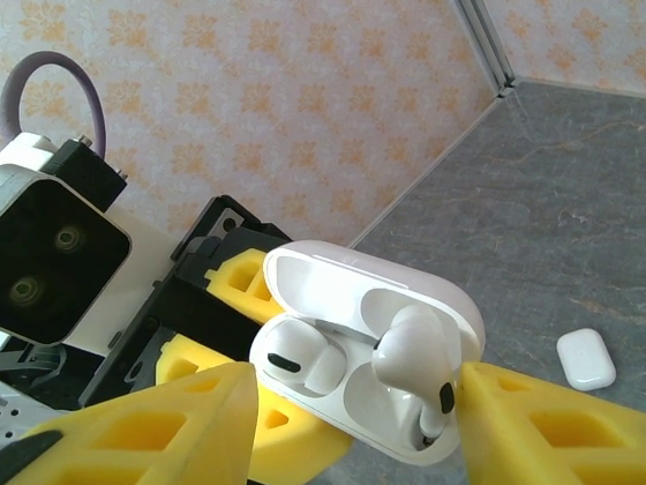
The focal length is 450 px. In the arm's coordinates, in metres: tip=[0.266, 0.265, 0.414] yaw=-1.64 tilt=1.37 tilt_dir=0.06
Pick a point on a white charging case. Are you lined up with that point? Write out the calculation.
White charging case: pixel (342, 290)
Spot straight below the gripper: (392, 412)
Error right in the image ≈ -0.002 m
Error up in the image ≈ 0.022 m
Image right, in the arm's axes = (cos(yaw), sin(yaw)) = (cos(-1.64), sin(-1.64)) = (-0.069, -0.998)
Image up, in the arm's axes = (-sin(yaw), cos(yaw)) = (0.998, -0.069)
Move = error right × image right + error up × image up = -0.002 × (-0.069, -0.998) + 0.022 × (0.998, -0.069) = (0.022, 0.000) m
New position = tip + move = (0.266, 0.265) + (0.022, 0.000) = (0.288, 0.265) m
Length of the move = √(0.022² + 0.000²) = 0.022 m
Lined up (within 0.02 m)? 0.022 ≥ 0.02, so no
